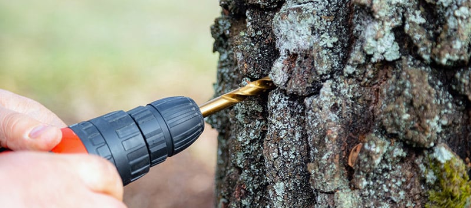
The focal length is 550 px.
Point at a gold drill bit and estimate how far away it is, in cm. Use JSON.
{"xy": [236, 96], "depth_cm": 43.9}
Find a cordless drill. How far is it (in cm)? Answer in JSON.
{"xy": [149, 129], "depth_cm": 37.7}
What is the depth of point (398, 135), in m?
0.363
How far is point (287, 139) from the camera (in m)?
0.414
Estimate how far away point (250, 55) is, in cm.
44.4
